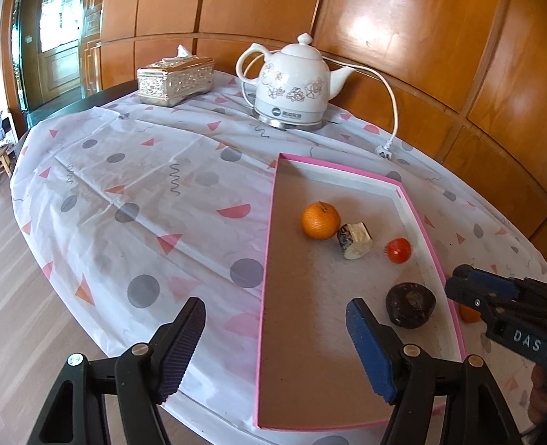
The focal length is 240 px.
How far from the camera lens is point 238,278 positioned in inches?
8.02

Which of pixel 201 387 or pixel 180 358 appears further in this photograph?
pixel 201 387

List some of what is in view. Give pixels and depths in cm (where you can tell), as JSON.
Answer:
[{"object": "pink-rimmed tray", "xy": [273, 214]}, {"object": "red tomato", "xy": [399, 250], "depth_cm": 22.7}, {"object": "white kettle", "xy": [291, 81], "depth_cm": 38.5}, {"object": "tissue box", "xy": [175, 81], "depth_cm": 43.9}, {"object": "dark brown fruit", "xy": [410, 304], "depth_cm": 18.0}]

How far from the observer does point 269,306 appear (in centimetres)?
18.9

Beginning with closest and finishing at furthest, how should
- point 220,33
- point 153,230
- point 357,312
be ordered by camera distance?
point 357,312 → point 153,230 → point 220,33

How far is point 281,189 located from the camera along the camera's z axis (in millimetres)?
298

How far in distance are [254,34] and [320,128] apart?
340 mm

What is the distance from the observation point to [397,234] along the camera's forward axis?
0.922 feet

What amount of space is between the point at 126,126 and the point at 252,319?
43.4cm

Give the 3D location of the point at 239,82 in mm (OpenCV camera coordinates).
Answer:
(-95, -399, 597)

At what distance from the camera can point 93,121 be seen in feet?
1.295

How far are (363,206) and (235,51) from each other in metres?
0.576

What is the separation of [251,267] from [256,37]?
0.617 meters

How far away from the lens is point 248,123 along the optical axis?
1.370ft

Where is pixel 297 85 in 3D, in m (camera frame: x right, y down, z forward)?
(0.042, -0.250, 0.388)

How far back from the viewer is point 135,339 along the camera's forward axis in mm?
154

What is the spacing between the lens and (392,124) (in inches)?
19.02

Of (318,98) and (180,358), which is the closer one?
(180,358)
